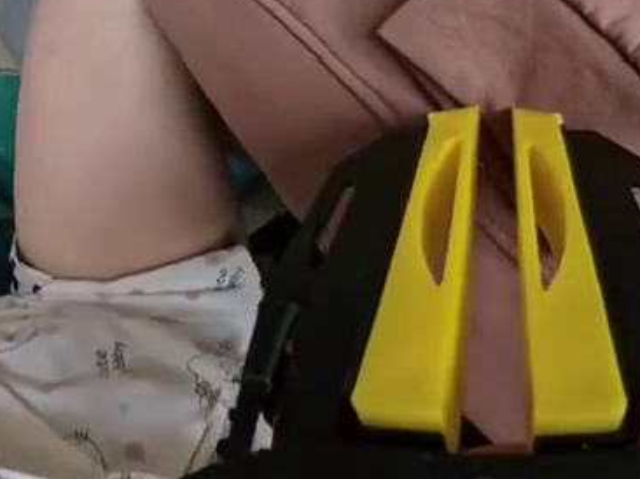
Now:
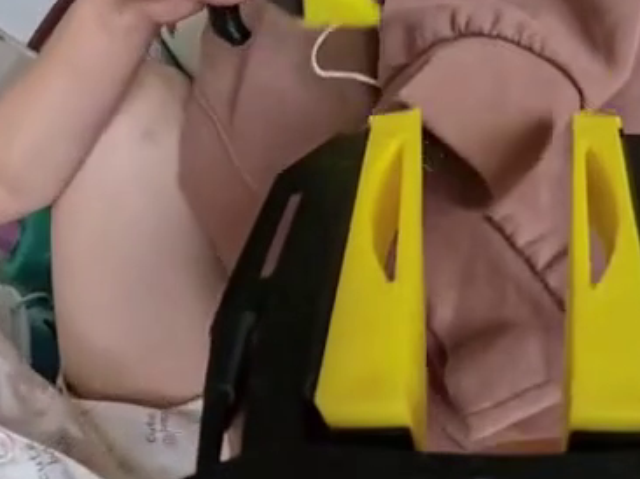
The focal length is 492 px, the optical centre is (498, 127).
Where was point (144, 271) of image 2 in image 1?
[96, 113]
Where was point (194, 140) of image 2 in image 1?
out of view
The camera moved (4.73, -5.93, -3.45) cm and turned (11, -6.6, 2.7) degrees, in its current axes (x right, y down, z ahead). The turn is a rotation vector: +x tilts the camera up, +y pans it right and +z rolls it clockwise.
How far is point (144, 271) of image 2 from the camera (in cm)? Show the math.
In image 1: (96, 113)
Lens distortion: too large to triangulate
Depth ≈ 32.6 cm
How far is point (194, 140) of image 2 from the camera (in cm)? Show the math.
In image 1: out of view, so can't triangulate
Depth ≈ 35.4 cm
